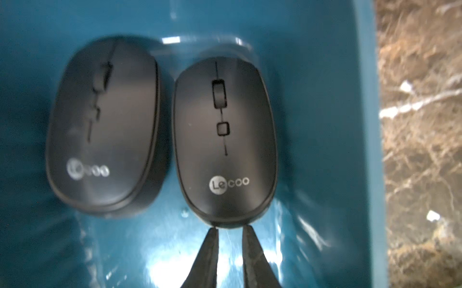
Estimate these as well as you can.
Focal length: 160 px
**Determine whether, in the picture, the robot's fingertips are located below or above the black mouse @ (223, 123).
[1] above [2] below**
[2] below

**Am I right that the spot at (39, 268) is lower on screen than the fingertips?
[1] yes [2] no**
[1] yes

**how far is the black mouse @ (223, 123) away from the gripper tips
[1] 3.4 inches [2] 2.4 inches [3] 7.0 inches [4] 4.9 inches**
[2] 2.4 inches

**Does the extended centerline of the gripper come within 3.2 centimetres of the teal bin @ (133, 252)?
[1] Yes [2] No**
[2] No

